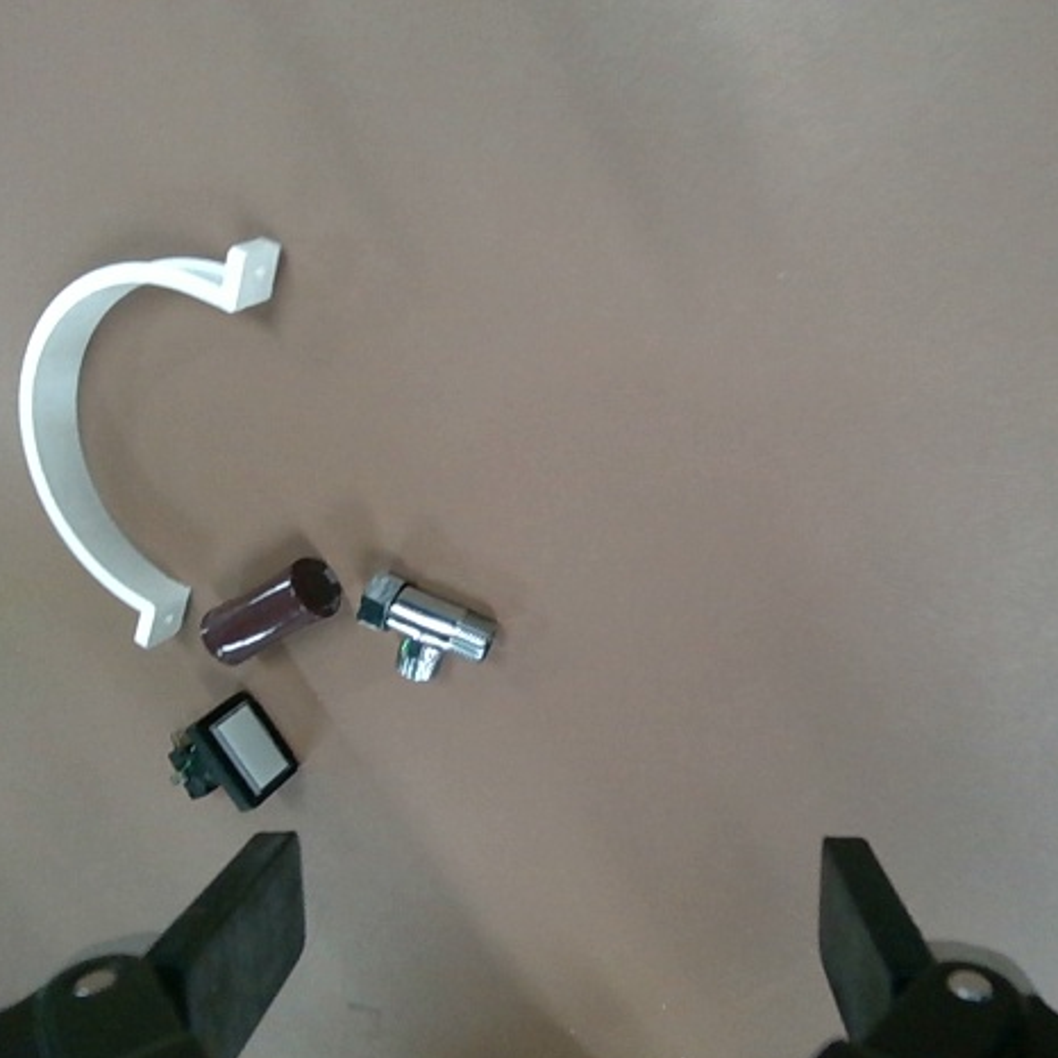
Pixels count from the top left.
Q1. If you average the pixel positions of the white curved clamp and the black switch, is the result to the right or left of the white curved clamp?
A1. right

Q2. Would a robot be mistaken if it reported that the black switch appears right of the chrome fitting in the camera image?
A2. yes

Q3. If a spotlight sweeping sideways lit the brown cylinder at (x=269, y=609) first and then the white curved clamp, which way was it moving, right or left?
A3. left

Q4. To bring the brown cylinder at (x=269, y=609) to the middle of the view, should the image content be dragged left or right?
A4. right

